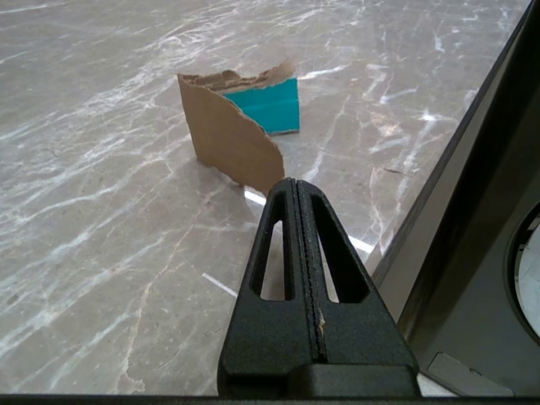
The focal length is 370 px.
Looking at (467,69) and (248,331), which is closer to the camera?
(248,331)

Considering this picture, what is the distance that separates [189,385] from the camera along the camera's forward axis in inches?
4.13

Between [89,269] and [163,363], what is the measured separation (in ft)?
0.174

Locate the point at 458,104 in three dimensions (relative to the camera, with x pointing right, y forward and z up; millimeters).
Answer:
(114, 220, 59)

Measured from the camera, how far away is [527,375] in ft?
2.324

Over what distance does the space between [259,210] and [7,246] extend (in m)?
0.106

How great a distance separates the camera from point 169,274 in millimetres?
136

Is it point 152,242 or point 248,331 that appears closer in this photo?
point 248,331

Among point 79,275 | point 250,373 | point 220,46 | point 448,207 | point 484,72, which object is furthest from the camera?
point 448,207

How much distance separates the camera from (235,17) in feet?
1.253

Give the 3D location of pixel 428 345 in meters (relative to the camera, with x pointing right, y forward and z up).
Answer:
(0.363, 0.827, -0.326)

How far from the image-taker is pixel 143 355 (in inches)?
4.40

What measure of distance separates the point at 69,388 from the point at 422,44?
327 mm

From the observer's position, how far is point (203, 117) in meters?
0.159

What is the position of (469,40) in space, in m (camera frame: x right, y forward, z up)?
(0.163, 0.298, 0.132)

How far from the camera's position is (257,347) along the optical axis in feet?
0.222

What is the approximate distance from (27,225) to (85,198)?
0.026 m

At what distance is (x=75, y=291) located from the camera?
131mm

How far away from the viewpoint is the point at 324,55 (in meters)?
0.295

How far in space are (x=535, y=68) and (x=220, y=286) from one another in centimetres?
47.6

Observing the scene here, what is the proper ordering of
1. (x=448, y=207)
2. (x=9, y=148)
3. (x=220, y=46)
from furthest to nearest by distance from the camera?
(x=448, y=207) > (x=220, y=46) > (x=9, y=148)

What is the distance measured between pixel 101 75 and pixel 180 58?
6.4 centimetres

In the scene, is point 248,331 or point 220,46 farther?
point 220,46
